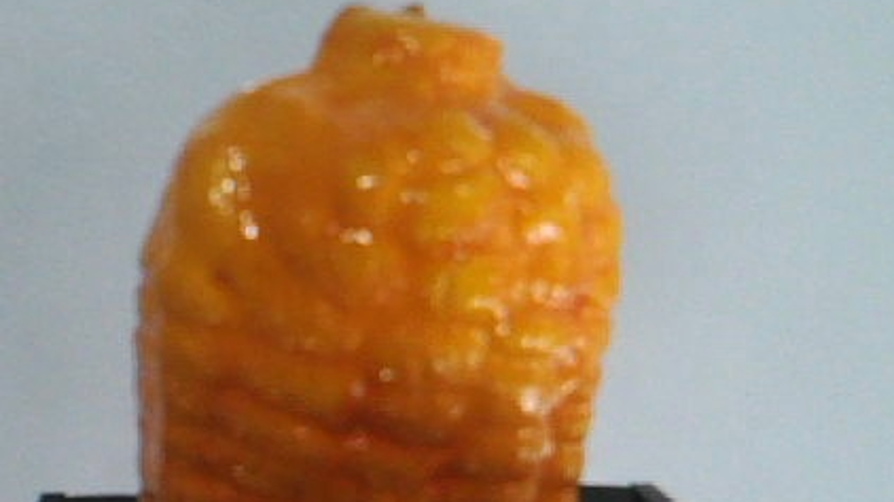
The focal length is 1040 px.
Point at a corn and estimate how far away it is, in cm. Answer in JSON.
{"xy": [378, 257], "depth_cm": 7.9}
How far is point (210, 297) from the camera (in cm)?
8.2
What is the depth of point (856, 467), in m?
0.208
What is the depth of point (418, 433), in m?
0.082
